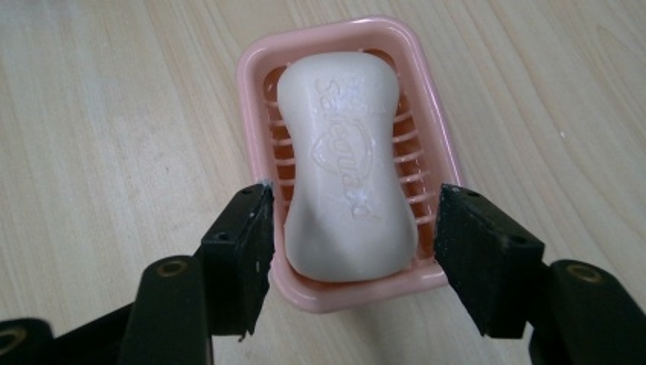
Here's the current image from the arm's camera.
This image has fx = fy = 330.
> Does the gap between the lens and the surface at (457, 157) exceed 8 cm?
yes
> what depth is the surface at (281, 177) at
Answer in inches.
5.4 in
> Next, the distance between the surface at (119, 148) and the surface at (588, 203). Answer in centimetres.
24.5 cm
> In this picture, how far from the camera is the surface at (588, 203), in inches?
6.7 in
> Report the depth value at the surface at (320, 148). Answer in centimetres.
12.4 cm
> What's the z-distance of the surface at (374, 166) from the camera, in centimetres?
12.2 cm
